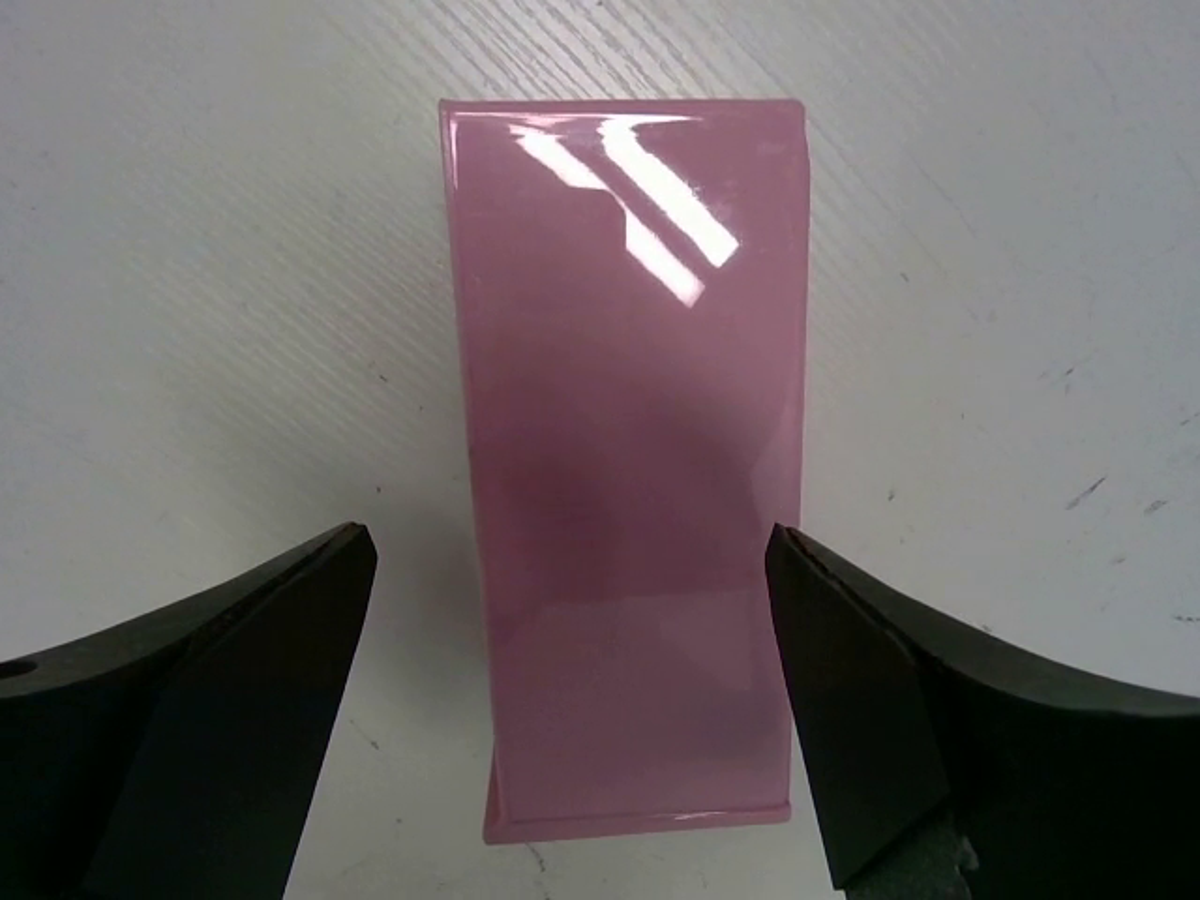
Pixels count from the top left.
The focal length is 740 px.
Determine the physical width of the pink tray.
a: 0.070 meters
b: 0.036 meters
a
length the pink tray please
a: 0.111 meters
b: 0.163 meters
b
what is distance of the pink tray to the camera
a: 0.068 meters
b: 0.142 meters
b
